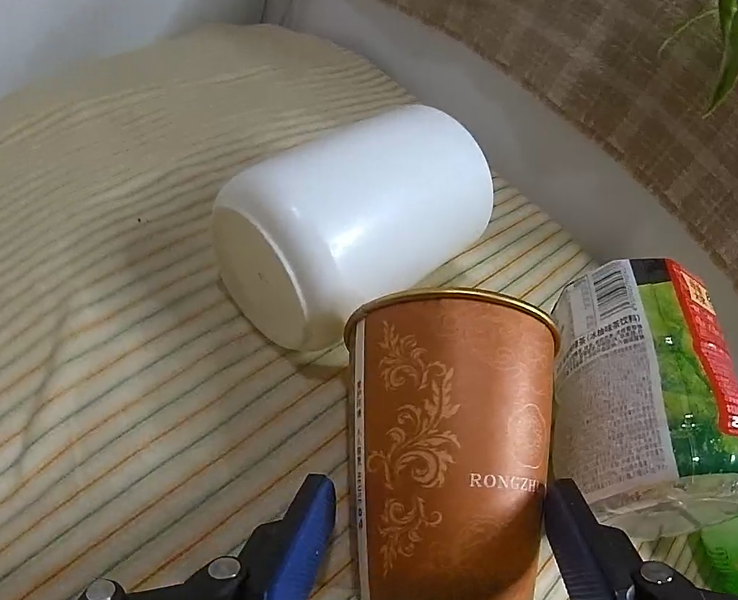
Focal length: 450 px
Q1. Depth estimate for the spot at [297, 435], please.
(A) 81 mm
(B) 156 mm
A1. B

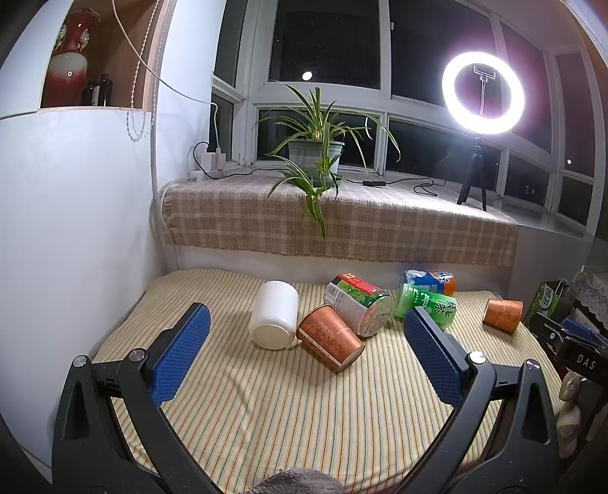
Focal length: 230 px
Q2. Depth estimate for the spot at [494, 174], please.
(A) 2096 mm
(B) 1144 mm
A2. B

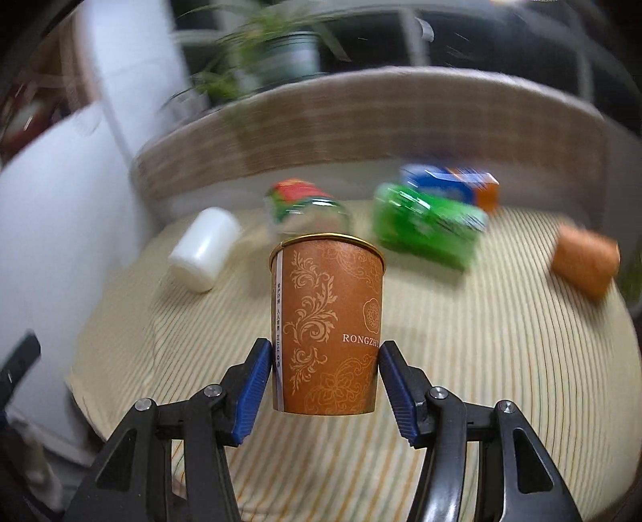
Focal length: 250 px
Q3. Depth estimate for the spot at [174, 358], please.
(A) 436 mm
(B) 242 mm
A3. B

